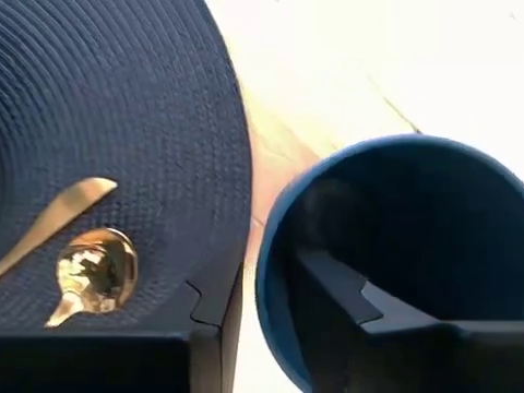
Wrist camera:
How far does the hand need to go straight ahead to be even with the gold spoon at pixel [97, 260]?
6.2 cm
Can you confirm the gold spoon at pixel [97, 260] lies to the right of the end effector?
No
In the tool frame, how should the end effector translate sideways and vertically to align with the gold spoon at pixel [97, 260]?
Left: 8.5 cm and down: 3.8 cm
